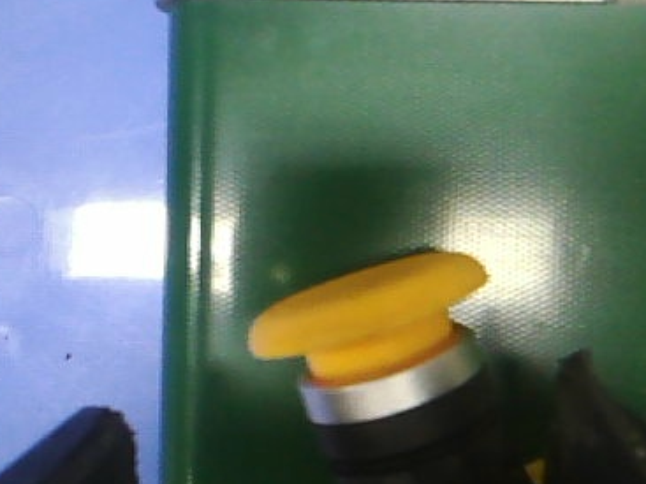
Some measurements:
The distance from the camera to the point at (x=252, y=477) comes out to 14.5 centimeters.
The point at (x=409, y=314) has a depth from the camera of 12.9 centimeters.
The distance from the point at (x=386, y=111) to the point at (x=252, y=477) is 6.5 centimeters.
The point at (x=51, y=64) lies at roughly 22.6 centimeters from the camera.
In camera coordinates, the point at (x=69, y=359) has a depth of 22.6 centimeters.
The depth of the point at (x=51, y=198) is 22.6 centimeters.
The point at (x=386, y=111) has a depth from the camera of 14.6 centimeters.
